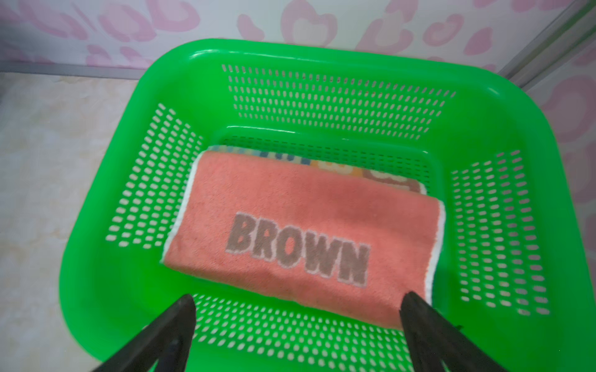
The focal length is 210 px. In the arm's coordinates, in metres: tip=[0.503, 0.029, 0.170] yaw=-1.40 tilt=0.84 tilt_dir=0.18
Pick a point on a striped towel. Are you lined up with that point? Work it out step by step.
Striped towel: pixel (338, 166)
Where the gripper would land if it went straight down: (295, 287)
Error right in the picture: about 0.051 m
Error up in the picture: about 0.122 m
Picture right, in the arm's axes = (cos(yaw), sin(yaw)) = (cos(-1.40), sin(-1.40)) = (0.170, -0.985)
Picture up, in the arm's axes = (-sin(yaw), cos(yaw)) = (0.985, 0.170)
Move = error right * picture right + error up * picture up = 0.051 * (0.170, -0.985) + 0.122 * (0.985, 0.170) = (0.129, -0.029) m
Goal = tip + move = (0.503, 0.029) + (0.129, -0.029) = (0.632, 0.000) m
Distance to move = sqrt(0.129^2 + (-0.029)^2) = 0.132 m
Lined up (within 0.02 m)? 0.132 >= 0.02, so no
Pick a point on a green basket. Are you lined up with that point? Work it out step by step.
Green basket: pixel (322, 54)
Where the gripper would land if it went straight down: (295, 287)
Error right in the picture: about 0.028 m
Error up in the picture: about 0.201 m
Picture right, in the arm's axes = (cos(yaw), sin(yaw)) = (cos(-1.40), sin(-1.40)) = (0.170, -0.985)
Picture up, in the arm's axes = (-sin(yaw), cos(yaw)) = (0.985, 0.170)
Move = error right * picture right + error up * picture up = 0.028 * (0.170, -0.985) + 0.201 * (0.985, 0.170) = (0.203, 0.007) m
Goal = tip + move = (0.503, 0.029) + (0.203, 0.007) = (0.706, 0.036) m
Distance to move = sqrt(0.203^2 + 0.007^2) = 0.203 m
Lined up (within 0.02 m)? 0.203 >= 0.02, so no
